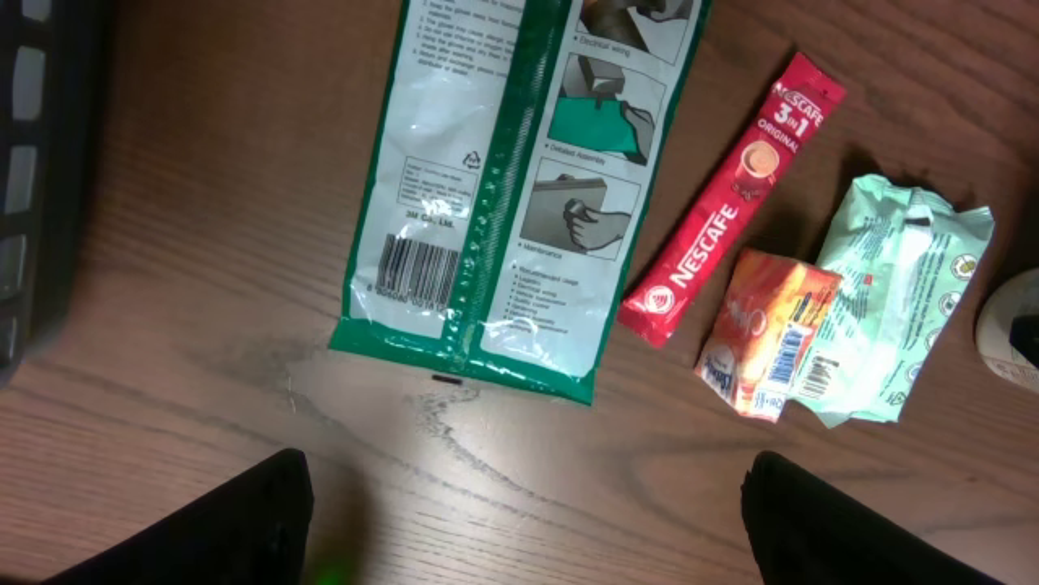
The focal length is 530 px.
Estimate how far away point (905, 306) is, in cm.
26.1
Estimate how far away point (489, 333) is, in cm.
26.3
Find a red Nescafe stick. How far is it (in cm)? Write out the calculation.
Location: (732, 205)
Opposite edges: (633, 332), (822, 72)
Apparent span = sqrt((822 - 633)^2 + (332 - 72)^2) = 321 px
Actual span ≈ 15.6 cm
Depth = focal length * actual span / apparent span = 530 * 15.6 / 321 = 25.8 cm
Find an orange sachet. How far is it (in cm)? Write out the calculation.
Location: (771, 332)
Opposite edges: (733, 409), (794, 260)
Apparent span = sqrt((794 - 733)^2 + (409 - 260)^2) = 161 px
Actual span ≈ 7.2 cm
Depth = focal length * actual span / apparent span = 530 * 7.2 / 161 = 23.7 cm
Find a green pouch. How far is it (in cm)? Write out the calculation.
Location: (505, 179)
Opposite edges: (375, 145), (646, 203)
Apparent span = sqrt((646 - 375)^2 + (203 - 145)^2) = 277 px
Actual span ≈ 13.1 cm
Depth = focal length * actual span / apparent span = 530 * 13.1 / 277 = 25.1 cm
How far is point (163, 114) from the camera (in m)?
0.24
